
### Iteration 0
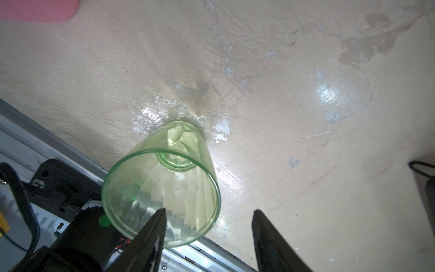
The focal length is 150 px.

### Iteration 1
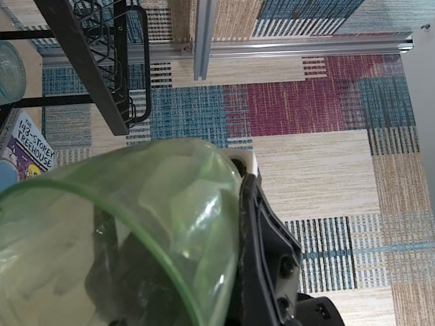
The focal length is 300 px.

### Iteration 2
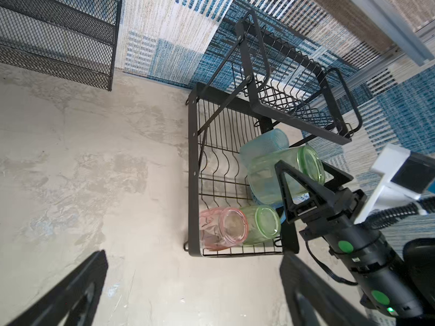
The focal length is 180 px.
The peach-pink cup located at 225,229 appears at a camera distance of 33.0 cm.
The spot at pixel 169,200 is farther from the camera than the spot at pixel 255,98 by 12.3 cm.
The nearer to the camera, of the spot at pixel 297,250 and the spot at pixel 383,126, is the spot at pixel 297,250.
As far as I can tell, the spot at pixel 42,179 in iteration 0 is 19.4 cm from the camera.
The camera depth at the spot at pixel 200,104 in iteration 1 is 76.6 cm.
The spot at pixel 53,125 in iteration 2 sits 32.6 cm from the camera.
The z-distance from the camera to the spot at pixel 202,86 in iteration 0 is 17.3 cm.
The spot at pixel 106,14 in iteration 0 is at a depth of 14.7 cm.
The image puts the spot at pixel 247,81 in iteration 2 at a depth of 30.0 cm.
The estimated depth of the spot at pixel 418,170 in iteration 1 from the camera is 78.6 cm.
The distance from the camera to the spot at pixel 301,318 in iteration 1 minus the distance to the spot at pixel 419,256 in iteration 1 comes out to -52.6 cm.
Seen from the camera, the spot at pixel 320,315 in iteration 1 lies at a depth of 23.1 cm.
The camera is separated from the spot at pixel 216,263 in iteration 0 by 27.0 cm.
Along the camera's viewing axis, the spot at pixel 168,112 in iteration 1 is 75.5 cm out.
